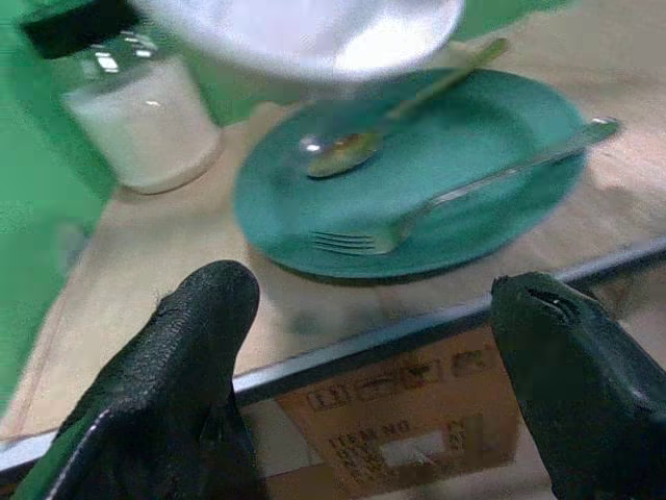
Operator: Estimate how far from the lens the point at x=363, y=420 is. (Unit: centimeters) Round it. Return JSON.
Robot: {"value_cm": 58}
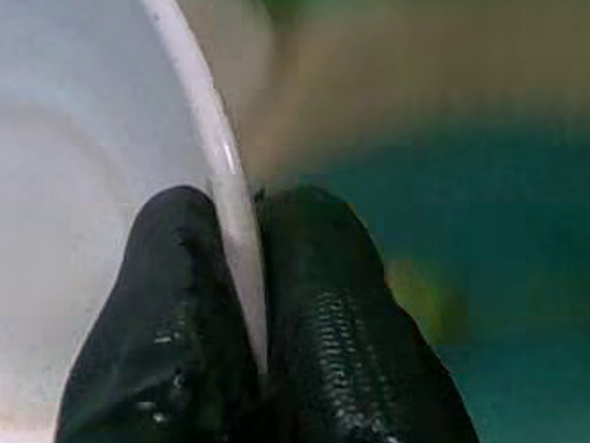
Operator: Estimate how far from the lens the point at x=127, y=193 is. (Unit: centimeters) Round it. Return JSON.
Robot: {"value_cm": 12}
